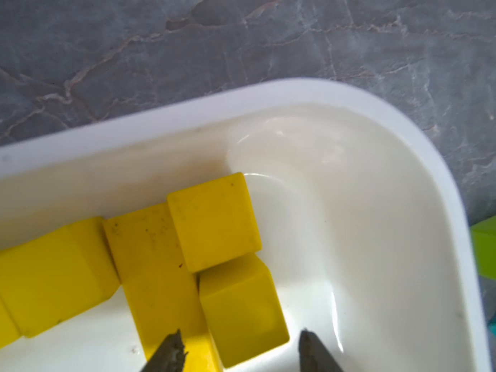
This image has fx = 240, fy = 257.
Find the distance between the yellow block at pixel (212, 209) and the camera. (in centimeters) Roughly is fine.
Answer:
9 cm
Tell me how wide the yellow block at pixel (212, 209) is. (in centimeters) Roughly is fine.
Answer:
3 cm
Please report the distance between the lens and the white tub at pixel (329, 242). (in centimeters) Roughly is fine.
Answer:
13 cm
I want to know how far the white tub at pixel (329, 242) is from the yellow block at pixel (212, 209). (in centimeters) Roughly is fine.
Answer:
7 cm
